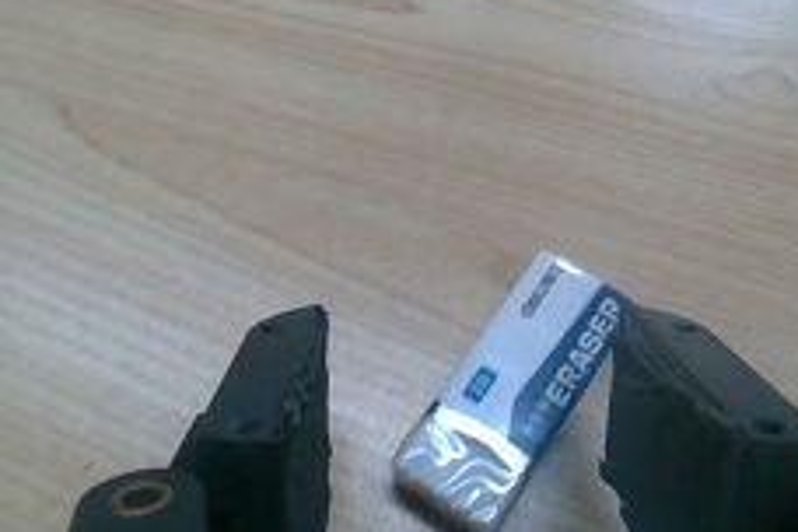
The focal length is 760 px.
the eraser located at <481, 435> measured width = 0.7 inches
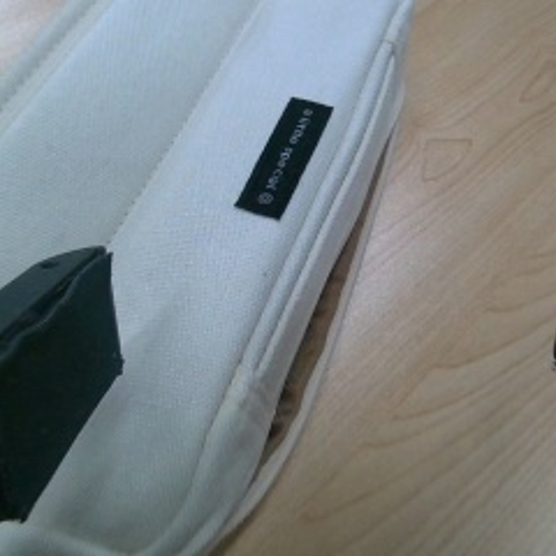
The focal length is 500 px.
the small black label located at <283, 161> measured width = 0.5 inches
